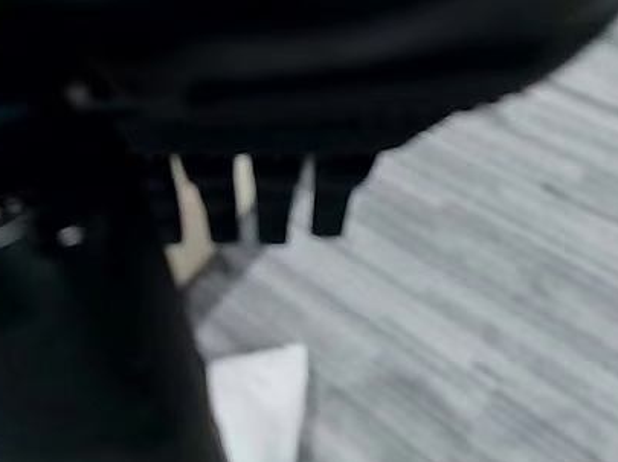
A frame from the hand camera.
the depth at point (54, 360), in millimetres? Its depth is about 64 millimetres.
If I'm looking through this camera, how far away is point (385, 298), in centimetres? It's 63.0 centimetres away.
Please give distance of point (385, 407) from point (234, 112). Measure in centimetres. They're about 56.9 centimetres apart.
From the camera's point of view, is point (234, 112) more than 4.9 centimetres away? Yes
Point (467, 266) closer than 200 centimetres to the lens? Yes
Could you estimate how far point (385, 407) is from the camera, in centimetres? Looks like 56.9 centimetres.
